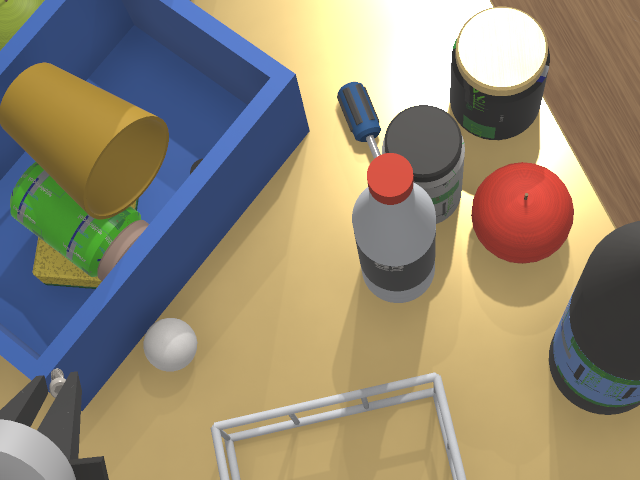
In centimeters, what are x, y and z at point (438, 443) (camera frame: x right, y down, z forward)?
(9.3, 16.0, 99.5)

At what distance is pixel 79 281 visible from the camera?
1028mm

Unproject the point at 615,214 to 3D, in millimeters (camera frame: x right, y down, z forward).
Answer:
(417, -36, 1787)

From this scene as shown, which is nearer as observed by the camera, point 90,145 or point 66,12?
point 90,145

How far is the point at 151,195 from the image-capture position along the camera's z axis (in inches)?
42.11

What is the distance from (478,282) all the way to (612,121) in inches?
34.43

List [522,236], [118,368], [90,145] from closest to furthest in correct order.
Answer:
[90,145] → [522,236] → [118,368]

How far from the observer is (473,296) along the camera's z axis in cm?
102.6

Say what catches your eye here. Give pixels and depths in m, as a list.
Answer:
- jar (430, 153): 0.933 m
- cup (79, 136): 0.913 m

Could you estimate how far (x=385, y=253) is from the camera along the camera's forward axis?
0.894m

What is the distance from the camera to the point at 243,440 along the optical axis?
100.8 centimetres

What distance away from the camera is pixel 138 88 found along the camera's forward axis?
1.098 meters

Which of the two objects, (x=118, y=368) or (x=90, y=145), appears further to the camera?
(x=118, y=368)

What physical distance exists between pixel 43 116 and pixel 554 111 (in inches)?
41.81

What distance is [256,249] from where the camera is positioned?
105.2 centimetres

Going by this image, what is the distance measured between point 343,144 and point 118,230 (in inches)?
8.48

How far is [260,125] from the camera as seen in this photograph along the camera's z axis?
3.172 ft

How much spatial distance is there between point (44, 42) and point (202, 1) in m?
0.169
